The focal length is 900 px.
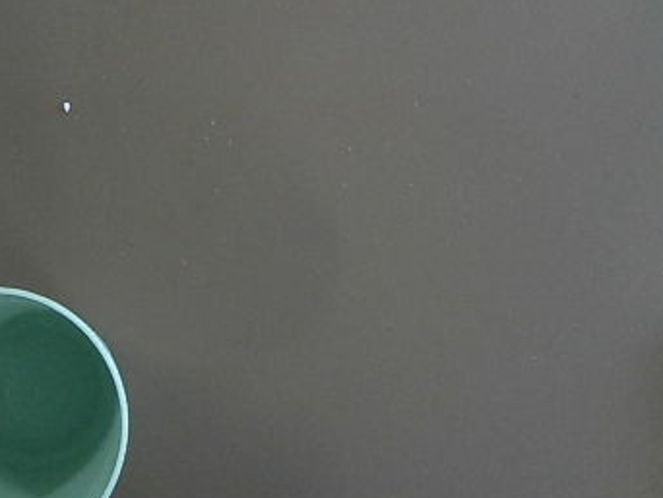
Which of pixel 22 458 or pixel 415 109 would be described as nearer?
pixel 22 458

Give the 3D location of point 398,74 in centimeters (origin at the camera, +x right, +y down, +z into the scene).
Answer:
(2.6, -6.9, 35.2)

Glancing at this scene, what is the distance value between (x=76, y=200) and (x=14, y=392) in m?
0.073

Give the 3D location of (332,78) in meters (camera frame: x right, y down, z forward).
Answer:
(0.000, -0.066, 0.348)

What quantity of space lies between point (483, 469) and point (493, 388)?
31 mm

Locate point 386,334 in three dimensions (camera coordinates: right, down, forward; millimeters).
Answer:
(21, 32, 348)

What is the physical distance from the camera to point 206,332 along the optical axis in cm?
33.8

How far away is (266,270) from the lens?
342mm

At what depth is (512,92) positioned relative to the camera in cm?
35.9

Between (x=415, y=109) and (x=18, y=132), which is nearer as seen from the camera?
(x=18, y=132)

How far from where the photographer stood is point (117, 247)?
1.095 feet

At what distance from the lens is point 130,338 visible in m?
0.334

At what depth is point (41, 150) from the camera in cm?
33.0

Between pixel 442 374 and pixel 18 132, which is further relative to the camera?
pixel 442 374

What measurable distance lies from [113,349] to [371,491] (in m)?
0.110

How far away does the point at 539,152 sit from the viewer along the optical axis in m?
0.360

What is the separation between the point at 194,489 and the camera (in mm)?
336

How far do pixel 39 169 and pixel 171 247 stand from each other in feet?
0.186

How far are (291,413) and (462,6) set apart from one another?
172 millimetres

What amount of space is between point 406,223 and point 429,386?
0.206ft

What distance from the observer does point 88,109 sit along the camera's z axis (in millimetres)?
333
